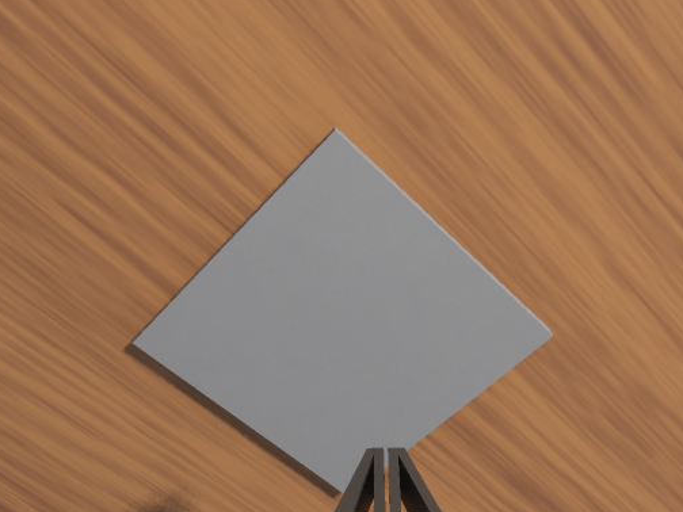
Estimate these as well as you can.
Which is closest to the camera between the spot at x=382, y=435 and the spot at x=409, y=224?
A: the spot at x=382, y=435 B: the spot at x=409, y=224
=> B: the spot at x=409, y=224
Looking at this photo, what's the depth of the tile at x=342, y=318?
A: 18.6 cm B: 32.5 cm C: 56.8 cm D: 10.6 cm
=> A: 18.6 cm
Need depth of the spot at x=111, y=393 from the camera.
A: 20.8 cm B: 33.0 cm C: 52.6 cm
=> A: 20.8 cm
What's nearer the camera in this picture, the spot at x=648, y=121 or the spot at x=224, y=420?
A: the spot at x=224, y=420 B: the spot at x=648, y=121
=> B: the spot at x=648, y=121
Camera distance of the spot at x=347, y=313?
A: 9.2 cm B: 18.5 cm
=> B: 18.5 cm
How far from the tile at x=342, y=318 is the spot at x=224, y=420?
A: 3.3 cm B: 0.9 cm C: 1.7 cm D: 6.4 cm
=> D: 6.4 cm
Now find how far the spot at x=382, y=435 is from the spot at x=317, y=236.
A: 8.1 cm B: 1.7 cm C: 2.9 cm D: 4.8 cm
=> A: 8.1 cm
